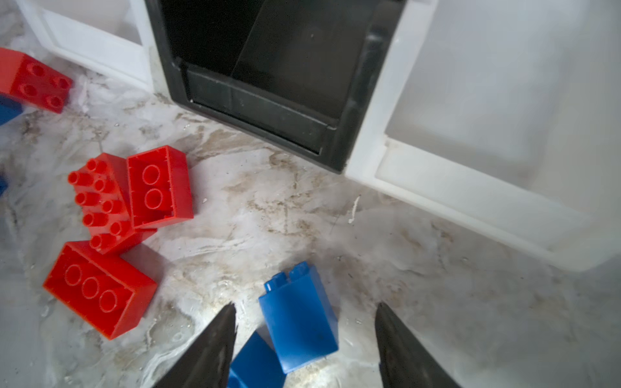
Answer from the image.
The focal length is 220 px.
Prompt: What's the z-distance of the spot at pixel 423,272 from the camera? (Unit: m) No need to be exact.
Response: The spot at pixel 423,272 sits about 0.14 m away.

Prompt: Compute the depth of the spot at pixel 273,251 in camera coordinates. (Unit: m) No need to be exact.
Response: 0.15 m, roughly.

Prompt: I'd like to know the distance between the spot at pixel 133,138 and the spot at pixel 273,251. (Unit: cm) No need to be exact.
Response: That's roughly 15 cm.

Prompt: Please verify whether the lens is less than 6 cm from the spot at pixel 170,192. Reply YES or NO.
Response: NO

